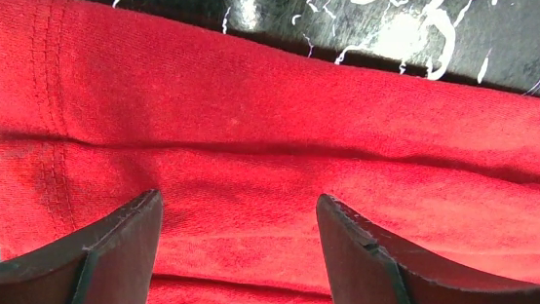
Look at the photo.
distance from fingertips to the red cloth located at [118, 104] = 0.059m
